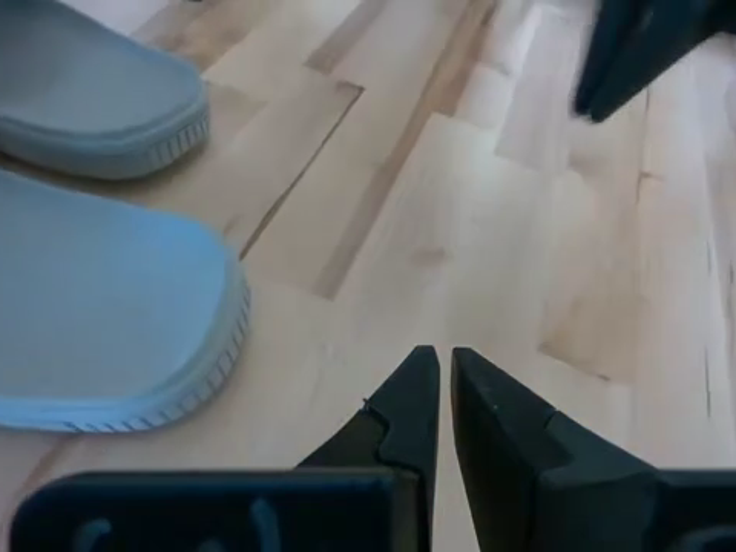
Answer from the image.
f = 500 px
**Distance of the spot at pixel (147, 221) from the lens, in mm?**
Depth: 197 mm.

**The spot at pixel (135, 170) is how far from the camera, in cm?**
23.1 cm, roughly.

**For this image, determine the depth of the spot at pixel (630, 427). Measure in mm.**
Depth: 208 mm.

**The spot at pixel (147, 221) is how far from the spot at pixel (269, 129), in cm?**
Roughly 11.2 cm.

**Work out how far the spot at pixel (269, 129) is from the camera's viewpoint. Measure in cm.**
28.6 cm.

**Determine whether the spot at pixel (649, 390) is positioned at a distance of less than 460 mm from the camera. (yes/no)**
yes

